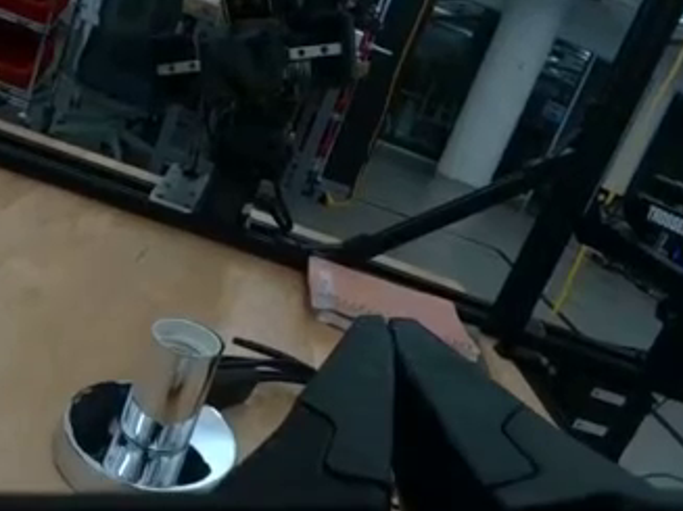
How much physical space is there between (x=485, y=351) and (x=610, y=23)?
4778 millimetres

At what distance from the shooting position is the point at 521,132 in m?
4.94

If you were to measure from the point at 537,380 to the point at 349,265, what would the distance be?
25.1 cm

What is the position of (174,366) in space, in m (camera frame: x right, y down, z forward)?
(-0.086, 0.057, 0.348)

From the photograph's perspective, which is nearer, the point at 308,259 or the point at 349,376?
the point at 349,376

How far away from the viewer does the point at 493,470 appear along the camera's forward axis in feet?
0.21

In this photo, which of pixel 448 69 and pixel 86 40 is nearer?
pixel 86 40

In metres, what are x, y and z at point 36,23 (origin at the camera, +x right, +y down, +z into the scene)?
(-1.400, -1.063, 3.007)

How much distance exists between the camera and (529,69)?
476.6 centimetres

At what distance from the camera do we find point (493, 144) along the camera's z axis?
4844mm

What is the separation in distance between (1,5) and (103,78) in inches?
22.48

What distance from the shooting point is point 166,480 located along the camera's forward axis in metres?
0.35

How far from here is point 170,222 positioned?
2.399 ft

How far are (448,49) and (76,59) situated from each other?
2622 millimetres

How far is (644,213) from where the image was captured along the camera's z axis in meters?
0.86

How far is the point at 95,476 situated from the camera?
33.6 centimetres

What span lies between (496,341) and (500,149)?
421.8cm

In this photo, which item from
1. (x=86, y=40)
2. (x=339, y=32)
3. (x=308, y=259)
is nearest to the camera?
(x=339, y=32)

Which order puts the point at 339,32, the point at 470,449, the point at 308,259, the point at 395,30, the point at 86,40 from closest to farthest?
the point at 470,449 → the point at 339,32 → the point at 308,259 → the point at 86,40 → the point at 395,30

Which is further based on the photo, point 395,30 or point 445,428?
point 395,30

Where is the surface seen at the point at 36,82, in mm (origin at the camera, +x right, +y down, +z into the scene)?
(-1473, -837, 3179)

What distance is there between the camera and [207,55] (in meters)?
0.54

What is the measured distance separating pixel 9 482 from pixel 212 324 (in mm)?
250
